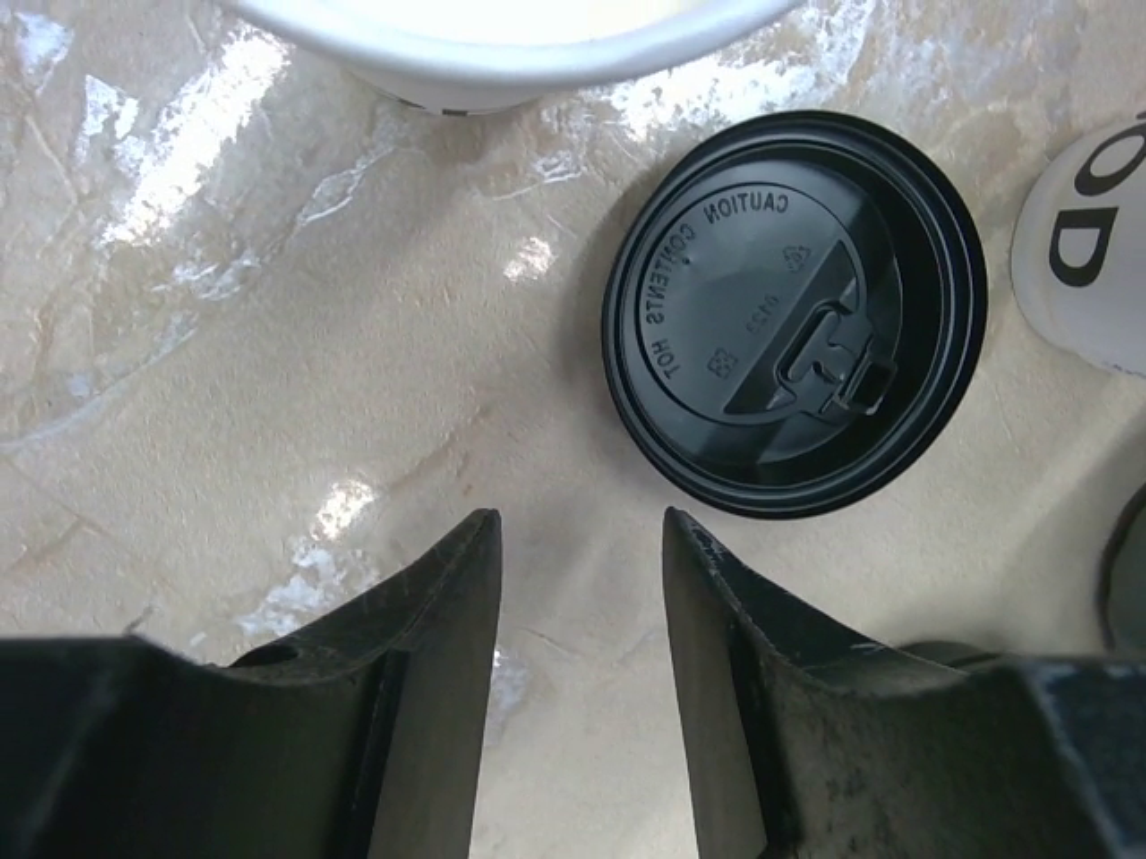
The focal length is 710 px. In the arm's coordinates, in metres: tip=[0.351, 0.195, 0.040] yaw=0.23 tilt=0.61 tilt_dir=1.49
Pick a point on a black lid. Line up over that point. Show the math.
Black lid: pixel (797, 290)
Spot straight below the gripper: (555, 474)
Offset right in the image ≈ 0.059 m
Offset up in the image ≈ 0.045 m
Image right, in the arm's axes = (cos(yaw), sin(yaw)) = (cos(0.23), sin(0.23)) = (0.974, 0.228)
Image up, in the arm's axes = (-sin(yaw), cos(yaw)) = (-0.228, 0.974)
Move = offset right * image right + offset up * image up = 0.059 * (0.974, 0.228) + 0.045 * (-0.228, 0.974) = (0.047, 0.057) m
Goal = tip + move = (0.351, 0.195) + (0.047, 0.057) = (0.398, 0.252) m
Distance to move = sqrt(0.047^2 + 0.057^2) = 0.074 m
Already lined up (within 0.02 m)? 0.074 >= 0.02, so no
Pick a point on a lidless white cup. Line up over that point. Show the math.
Lidless white cup: pixel (1080, 246)
Spot straight below the gripper: (555, 474)
Offset right in the image ≈ 0.120 m
Offset up in the image ≈ 0.056 m
Image right, in the arm's axes = (cos(yaw), sin(yaw)) = (cos(0.23), sin(0.23)) = (0.974, 0.228)
Image up, in the arm's axes = (-sin(yaw), cos(yaw)) = (-0.228, 0.974)
Move = offset right * image right + offset up * image up = 0.120 * (0.974, 0.228) + 0.056 * (-0.228, 0.974) = (0.104, 0.082) m
Goal = tip + move = (0.351, 0.195) + (0.104, 0.082) = (0.455, 0.277) m
Distance to move = sqrt(0.104^2 + 0.082^2) = 0.132 m
Already lined up (within 0.02 m)? 0.132 >= 0.02, so no
